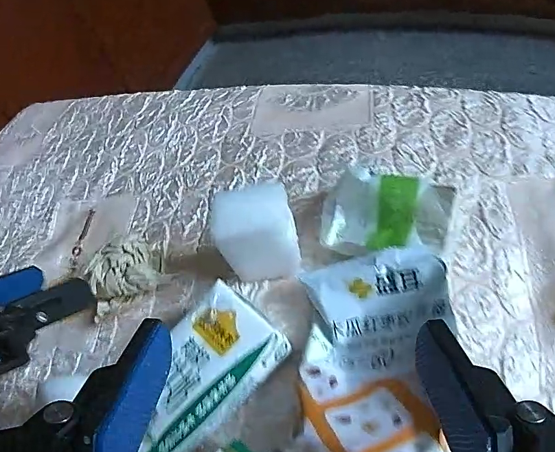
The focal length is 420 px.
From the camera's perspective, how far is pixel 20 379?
0.871 feet

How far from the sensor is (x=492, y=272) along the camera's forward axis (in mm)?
213

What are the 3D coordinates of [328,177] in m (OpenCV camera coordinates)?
(0.034, -0.032, 0.282)

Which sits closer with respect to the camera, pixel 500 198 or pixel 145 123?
pixel 500 198

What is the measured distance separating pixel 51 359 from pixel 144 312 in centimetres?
8.8

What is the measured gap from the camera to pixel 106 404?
3.15 inches

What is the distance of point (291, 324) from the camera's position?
23.4 cm

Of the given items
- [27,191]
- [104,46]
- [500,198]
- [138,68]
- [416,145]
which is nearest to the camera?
[500,198]

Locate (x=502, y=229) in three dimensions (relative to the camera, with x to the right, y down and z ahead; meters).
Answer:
(0.132, 0.003, 0.224)

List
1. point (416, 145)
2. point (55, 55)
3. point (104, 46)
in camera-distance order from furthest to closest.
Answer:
point (104, 46)
point (55, 55)
point (416, 145)

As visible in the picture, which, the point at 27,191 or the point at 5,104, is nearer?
the point at 27,191

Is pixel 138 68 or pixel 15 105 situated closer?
pixel 15 105

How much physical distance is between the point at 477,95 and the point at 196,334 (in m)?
0.26

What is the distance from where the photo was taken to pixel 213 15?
1.35 metres

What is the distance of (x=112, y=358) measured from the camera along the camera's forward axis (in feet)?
0.84

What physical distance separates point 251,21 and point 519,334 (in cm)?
139.8

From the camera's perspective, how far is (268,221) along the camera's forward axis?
0.687 feet

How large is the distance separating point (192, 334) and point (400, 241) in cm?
11.8

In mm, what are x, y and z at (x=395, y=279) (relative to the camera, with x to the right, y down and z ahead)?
(58, 27, 204)

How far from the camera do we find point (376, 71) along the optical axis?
3.664 feet

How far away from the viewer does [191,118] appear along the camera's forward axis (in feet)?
1.18

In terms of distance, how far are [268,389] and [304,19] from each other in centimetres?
130.2

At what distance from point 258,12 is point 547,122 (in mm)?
1253
